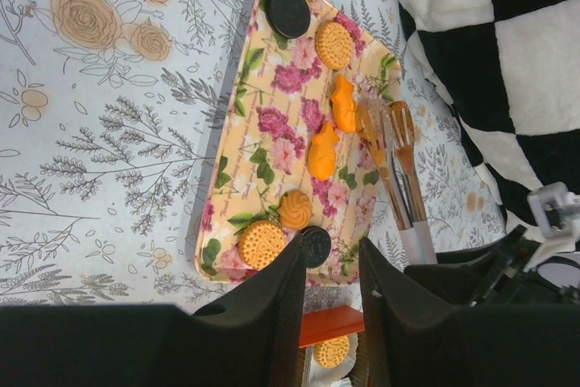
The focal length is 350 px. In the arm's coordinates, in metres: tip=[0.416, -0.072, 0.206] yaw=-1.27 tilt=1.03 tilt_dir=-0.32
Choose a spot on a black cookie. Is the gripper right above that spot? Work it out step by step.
Black cookie: at (316, 237)
Going straight down, the gripper lands at: (173, 201)
Offset right in the picture: about 0.143 m
Offset up in the picture: about -0.050 m
Picture right, in the arm's axes = (cos(yaw), sin(yaw)) = (cos(-1.27), sin(-1.27)) = (0.296, -0.955)
Picture up, in the arm's axes = (-sin(yaw), cos(yaw)) = (0.955, 0.296)
Move = offset right * picture right + offset up * picture up = 0.143 * (0.296, -0.955) + (-0.050) * (0.955, 0.296) = (-0.005, -0.151) m
Target = tip + move = (0.416, -0.072) + (-0.005, -0.151) = (0.411, -0.223) m
Distance to move = sqrt((-0.005)^2 + (-0.151)^2) = 0.151 m
Lined up (within 0.02 m)? 0.151 >= 0.02, so no
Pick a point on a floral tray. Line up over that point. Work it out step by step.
Floral tray: at (278, 109)
Going straight down, the gripper lands at: (173, 201)
Offset right in the picture: about 0.101 m
Offset up in the picture: about 0.085 m
Picture right, in the arm's axes = (cos(yaw), sin(yaw)) = (cos(-1.27), sin(-1.27)) = (0.296, -0.955)
Picture up, in the arm's axes = (-sin(yaw), cos(yaw)) = (0.955, 0.296)
Move = offset right * picture right + offset up * picture up = 0.101 * (0.296, -0.955) + 0.085 * (0.955, 0.296) = (0.111, -0.071) m
Target = tip + move = (0.416, -0.072) + (0.111, -0.071) = (0.527, -0.143) m
Distance to move = sqrt(0.111^2 + (-0.071)^2) = 0.132 m
Lined up already (within 0.02 m)? 0.132 >= 0.02, so no
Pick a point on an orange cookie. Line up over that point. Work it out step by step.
Orange cookie: at (333, 38)
Going straight down, the gripper lands at: (173, 201)
Offset right in the picture: about 0.163 m
Offset up in the picture: about 0.165 m
Picture right, in the arm's axes = (cos(yaw), sin(yaw)) = (cos(-1.27), sin(-1.27)) = (0.296, -0.955)
Picture up, in the arm's axes = (-sin(yaw), cos(yaw)) = (0.955, 0.296)
Move = offset right * picture right + offset up * picture up = 0.163 * (0.296, -0.955) + 0.165 * (0.955, 0.296) = (0.206, -0.107) m
Target = tip + move = (0.416, -0.072) + (0.206, -0.107) = (0.622, -0.179) m
Distance to move = sqrt(0.206^2 + (-0.107)^2) = 0.232 m
Lined up already (within 0.02 m)? 0.232 >= 0.02, so no
